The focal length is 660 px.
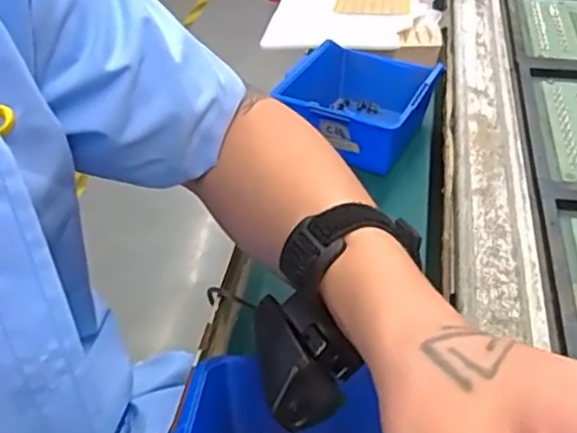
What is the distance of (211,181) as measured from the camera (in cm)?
39.5

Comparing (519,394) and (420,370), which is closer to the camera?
(519,394)

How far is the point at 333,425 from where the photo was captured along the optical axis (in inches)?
15.79

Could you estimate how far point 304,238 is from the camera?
0.307m

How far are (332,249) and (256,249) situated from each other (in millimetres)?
99

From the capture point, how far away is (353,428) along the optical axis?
398 millimetres

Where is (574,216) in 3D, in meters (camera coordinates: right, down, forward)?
(0.195, 0.000, 0.433)

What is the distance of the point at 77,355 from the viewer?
0.917 feet

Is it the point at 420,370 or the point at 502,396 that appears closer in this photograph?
the point at 502,396

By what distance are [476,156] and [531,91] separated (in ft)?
0.409

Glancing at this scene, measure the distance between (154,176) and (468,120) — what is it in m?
0.257

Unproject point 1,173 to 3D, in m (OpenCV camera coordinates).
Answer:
(-0.098, -0.016, 0.239)

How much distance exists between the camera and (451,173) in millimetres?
473

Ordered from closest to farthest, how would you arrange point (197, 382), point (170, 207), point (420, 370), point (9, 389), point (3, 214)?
point (420, 370), point (3, 214), point (9, 389), point (197, 382), point (170, 207)

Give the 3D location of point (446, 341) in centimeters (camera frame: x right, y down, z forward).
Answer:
(5.4, 4.1, 22.4)

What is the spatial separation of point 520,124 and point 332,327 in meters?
0.286

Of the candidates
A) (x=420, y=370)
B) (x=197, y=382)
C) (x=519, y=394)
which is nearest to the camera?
(x=519, y=394)

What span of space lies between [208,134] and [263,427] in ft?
0.560

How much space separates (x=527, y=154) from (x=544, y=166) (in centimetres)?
1.7

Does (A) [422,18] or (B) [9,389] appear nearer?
(B) [9,389]

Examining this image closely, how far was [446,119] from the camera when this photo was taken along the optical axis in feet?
1.738

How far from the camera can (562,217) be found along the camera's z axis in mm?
434

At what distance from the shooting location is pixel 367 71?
0.641 meters
